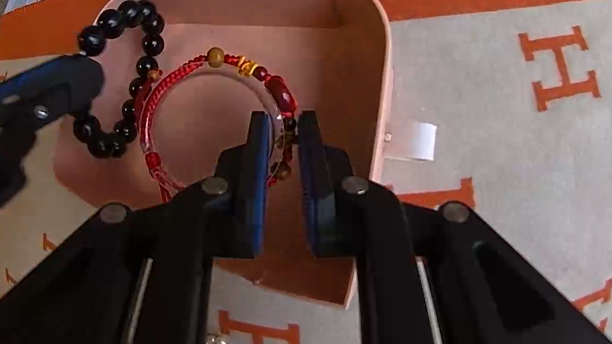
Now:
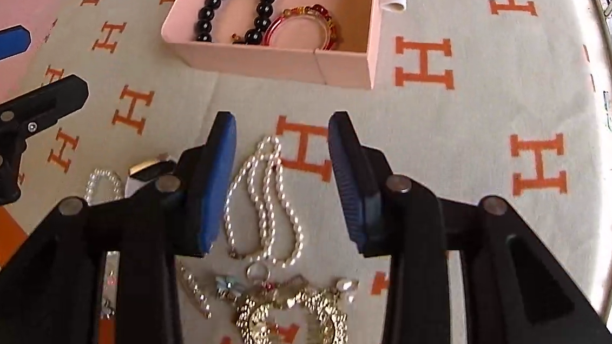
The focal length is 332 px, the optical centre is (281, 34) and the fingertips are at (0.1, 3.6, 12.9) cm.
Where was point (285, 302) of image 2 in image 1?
out of view
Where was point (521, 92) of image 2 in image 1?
[574, 237]
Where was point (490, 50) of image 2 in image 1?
[535, 180]
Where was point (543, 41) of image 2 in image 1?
[608, 141]
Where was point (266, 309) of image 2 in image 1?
out of view
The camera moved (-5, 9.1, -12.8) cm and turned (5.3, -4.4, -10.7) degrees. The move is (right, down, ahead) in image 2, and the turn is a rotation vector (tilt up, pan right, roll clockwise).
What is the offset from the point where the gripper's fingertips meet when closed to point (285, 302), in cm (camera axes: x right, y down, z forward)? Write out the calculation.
Match in image 1: out of view, so can't triangulate
Estimated depth ≈ 16.3 cm
Right of the camera ≈ 0.3 cm
Down from the camera ≈ 17.3 cm
From the fingertips = (right, down, depth) - fingertips = (0.3, 17.3, 16.3) - (0.1, 3.6, 12.9) = (0.2, 13.7, 3.4) cm
Would the fingertips close on that exact spot? no
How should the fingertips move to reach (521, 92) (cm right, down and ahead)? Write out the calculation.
Match in image 1: (574, 237)
Lens distortion: too large to triangulate
Estimated depth ≈ 19.7 cm
Right of the camera ≈ 17.9 cm
Down from the camera ≈ 4.3 cm
From the fingertips = (right, down, depth) - fingertips = (17.9, 4.3, 19.7) - (0.1, 3.6, 12.9) = (17.8, 0.7, 6.8) cm
Would the fingertips close on that exact spot? no
